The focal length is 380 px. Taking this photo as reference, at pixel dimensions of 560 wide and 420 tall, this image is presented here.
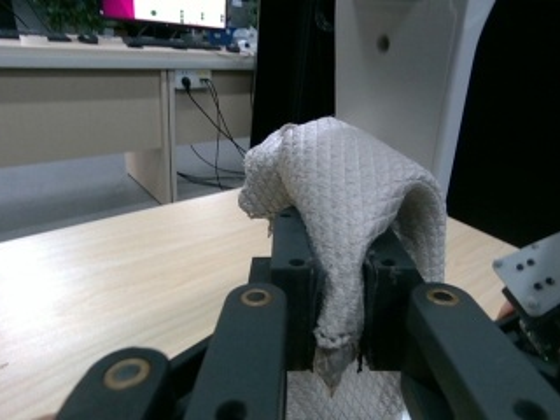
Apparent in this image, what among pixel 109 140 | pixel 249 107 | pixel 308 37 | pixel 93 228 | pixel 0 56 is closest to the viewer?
pixel 93 228

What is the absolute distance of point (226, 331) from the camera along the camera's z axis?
61 millimetres

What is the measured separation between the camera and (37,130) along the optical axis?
1.448m

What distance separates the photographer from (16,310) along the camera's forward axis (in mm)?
364

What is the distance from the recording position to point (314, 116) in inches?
64.79

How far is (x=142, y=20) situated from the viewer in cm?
182.7

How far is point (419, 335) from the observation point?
66 mm

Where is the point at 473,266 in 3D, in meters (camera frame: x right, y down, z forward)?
(0.263, 0.077, 0.503)

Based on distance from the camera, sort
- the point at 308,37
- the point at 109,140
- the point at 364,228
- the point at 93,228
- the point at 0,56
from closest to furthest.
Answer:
1. the point at 364,228
2. the point at 93,228
3. the point at 0,56
4. the point at 308,37
5. the point at 109,140

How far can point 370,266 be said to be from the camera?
8.0 centimetres

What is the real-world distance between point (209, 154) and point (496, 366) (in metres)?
2.510

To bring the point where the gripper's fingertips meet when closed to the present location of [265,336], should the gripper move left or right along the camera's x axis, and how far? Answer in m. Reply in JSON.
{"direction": "left", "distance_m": 0.017}

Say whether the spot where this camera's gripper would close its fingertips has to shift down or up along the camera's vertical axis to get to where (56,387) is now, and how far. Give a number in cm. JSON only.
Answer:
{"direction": "down", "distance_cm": 13.0}

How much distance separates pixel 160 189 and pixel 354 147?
76.76 inches

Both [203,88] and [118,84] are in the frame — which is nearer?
[118,84]

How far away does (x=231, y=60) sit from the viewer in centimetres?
174.1

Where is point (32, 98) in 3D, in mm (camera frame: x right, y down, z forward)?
(-893, -402, 1391)

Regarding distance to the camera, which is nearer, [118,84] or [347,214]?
[347,214]

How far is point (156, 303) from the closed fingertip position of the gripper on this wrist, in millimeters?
323

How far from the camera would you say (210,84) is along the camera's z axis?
1.740 metres

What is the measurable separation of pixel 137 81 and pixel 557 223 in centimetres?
158.9

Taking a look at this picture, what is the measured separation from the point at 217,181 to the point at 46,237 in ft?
5.783

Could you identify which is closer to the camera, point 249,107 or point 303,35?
point 303,35

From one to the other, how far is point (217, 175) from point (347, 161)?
2.217 meters

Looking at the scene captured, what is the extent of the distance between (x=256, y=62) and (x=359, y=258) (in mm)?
1589

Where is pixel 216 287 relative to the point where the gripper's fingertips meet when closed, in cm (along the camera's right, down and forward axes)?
(-8.5, 7.9, 30.7)

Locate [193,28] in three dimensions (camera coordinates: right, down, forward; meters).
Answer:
(-0.441, -0.927, 1.945)
